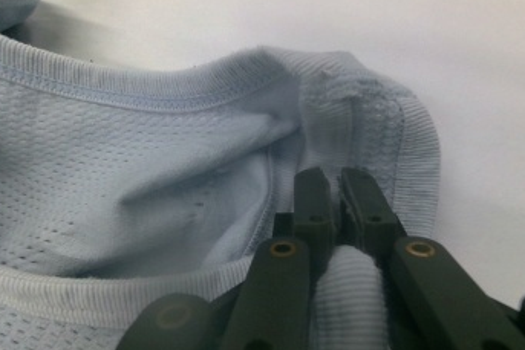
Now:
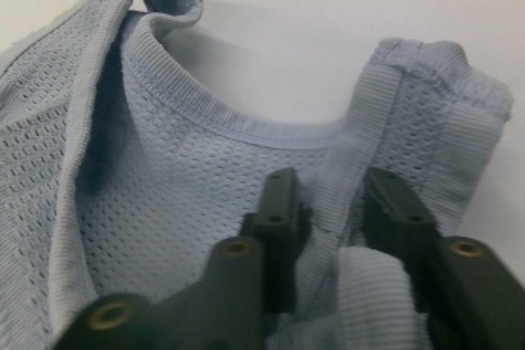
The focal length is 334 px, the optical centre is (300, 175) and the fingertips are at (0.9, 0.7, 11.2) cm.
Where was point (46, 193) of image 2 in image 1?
out of view
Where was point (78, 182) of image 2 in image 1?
out of view
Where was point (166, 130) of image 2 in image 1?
[12, 105]
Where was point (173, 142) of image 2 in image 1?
[24, 114]
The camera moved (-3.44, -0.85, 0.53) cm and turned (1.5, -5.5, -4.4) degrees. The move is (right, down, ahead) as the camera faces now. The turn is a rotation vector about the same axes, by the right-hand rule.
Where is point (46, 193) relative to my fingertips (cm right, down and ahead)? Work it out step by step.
In image 1: out of view, so can't triangulate
Depth by eye ≈ 10.3 cm
Right of the camera = (x - centre x) · depth / focal length = (46 - 300) · 10.3 / 334 = -7.8 cm
Down from the camera = (y - centre y) · depth / focal length = (193 - 175) · 10.3 / 334 = 0.6 cm
From the fingertips = (right, down, depth) - fingertips = (-7.8, 0.6, 10.3) - (0.9, 0.7, 11.2) = (-8.7, -0.1, -0.9) cm
If I closed now, would that point be between the fingertips? no
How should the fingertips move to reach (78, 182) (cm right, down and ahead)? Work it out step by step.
In image 1: out of view, so can't triangulate
Depth by eye ≈ 10.5 cm
Right of the camera = (x - centre x) · depth / focal length = (78 - 300) · 10.5 / 334 = -7.0 cm
Down from the camera = (y - centre y) · depth / focal length = (182 - 175) · 10.5 / 334 = 0.2 cm
From the fingertips = (right, down, depth) - fingertips = (-7.0, 0.2, 10.5) - (0.9, 0.7, 11.2) = (-7.9, -0.5, -0.7) cm
If I closed now, would that point be between the fingertips? no
